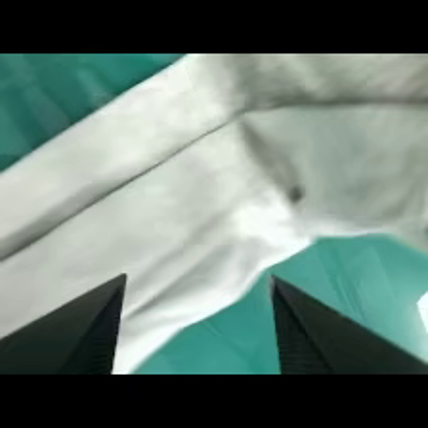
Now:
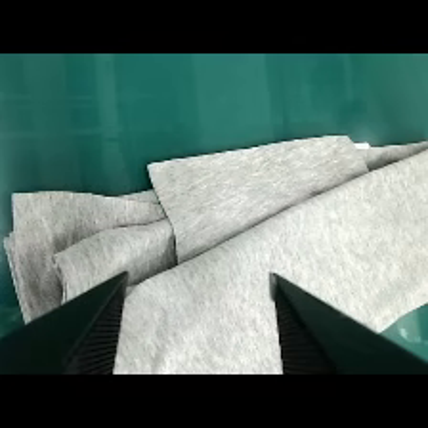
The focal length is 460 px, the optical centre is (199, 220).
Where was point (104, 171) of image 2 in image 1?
out of view
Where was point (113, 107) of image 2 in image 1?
out of view
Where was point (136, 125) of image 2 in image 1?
out of view
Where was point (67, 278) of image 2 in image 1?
out of view
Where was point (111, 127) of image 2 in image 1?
out of view
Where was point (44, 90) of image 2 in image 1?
out of view
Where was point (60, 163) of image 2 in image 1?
out of view
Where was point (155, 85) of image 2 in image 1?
out of view
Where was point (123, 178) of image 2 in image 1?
out of view
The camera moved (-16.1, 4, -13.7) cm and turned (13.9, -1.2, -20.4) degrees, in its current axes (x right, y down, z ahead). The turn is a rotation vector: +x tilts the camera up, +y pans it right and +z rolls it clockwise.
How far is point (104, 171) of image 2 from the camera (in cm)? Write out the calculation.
Match in image 1: out of view, so can't triangulate
Estimated depth ≈ 29.8 cm
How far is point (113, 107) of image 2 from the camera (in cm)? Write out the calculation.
Match in image 1: out of view, so can't triangulate
Estimated depth ≈ 30.4 cm
